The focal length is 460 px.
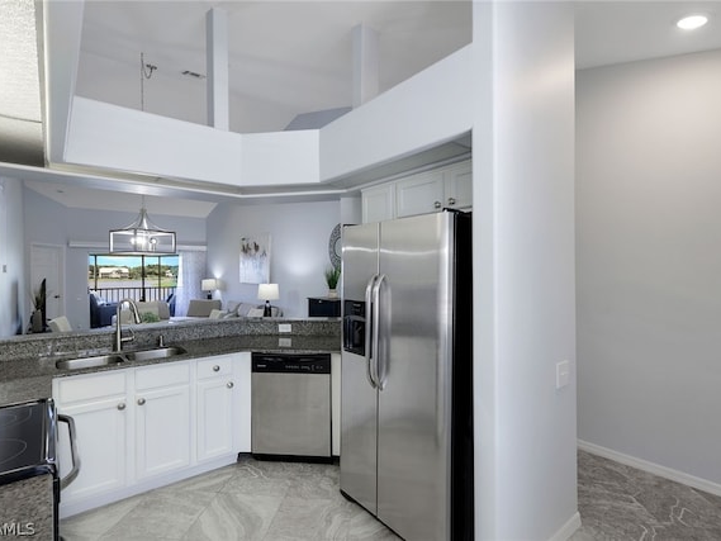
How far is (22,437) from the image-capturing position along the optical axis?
5.39 feet

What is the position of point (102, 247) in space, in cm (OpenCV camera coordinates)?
(-497, -44, 869)

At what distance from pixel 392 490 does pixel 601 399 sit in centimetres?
198

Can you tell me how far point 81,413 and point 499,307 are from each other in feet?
8.01

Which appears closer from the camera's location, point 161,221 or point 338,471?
point 338,471

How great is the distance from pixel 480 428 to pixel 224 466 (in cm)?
206

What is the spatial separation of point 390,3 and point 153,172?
78.2 inches

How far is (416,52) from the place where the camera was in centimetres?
380

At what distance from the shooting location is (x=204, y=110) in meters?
5.61

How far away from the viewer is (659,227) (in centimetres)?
324

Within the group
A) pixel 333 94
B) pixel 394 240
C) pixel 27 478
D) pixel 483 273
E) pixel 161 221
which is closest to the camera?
pixel 27 478

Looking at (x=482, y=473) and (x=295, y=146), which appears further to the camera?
(x=295, y=146)

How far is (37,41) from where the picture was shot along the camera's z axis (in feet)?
4.50

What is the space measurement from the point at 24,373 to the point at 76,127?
1522mm

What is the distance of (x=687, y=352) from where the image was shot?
3.14 metres

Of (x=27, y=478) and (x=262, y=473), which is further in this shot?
(x=262, y=473)

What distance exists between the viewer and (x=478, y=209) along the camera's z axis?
82.8 inches

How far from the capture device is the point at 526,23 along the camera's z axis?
2185mm

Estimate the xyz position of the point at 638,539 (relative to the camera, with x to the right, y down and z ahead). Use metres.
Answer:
(1.50, 1.45, 2.51)

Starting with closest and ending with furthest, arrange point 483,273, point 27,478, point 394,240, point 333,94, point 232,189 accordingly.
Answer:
point 27,478
point 483,273
point 394,240
point 232,189
point 333,94

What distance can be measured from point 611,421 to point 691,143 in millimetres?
2041

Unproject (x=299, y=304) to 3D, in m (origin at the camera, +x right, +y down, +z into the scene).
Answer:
(-1.03, 0.58, 7.73)

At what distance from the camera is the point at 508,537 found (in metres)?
2.11
